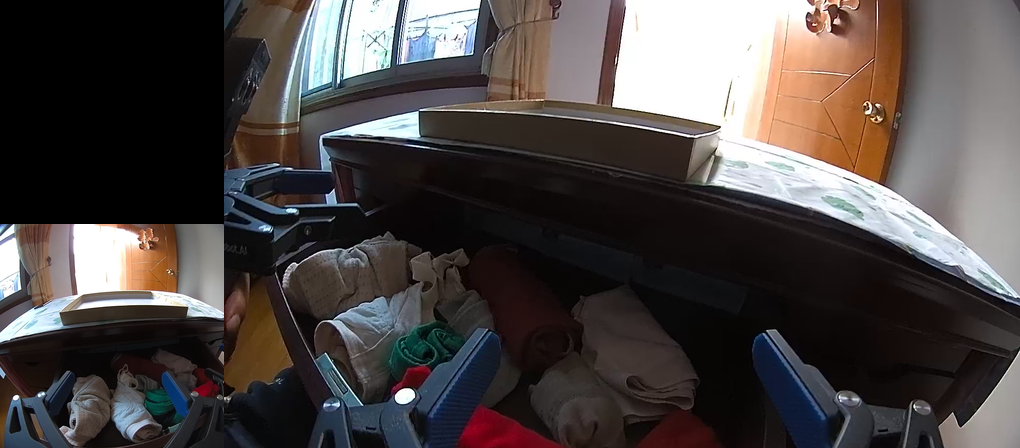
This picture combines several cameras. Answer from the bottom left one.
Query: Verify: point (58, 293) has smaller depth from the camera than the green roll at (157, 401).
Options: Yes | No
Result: No
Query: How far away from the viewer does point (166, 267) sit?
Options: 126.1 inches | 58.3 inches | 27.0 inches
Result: 27.0 inches
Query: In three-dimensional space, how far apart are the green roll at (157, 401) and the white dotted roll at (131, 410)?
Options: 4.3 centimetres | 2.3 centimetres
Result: 4.3 centimetres
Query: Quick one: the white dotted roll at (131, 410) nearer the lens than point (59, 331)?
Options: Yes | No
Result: Yes
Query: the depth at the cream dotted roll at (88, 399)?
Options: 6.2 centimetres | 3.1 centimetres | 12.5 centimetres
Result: 12.5 centimetres
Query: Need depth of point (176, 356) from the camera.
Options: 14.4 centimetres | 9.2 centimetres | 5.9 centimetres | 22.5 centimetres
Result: 22.5 centimetres
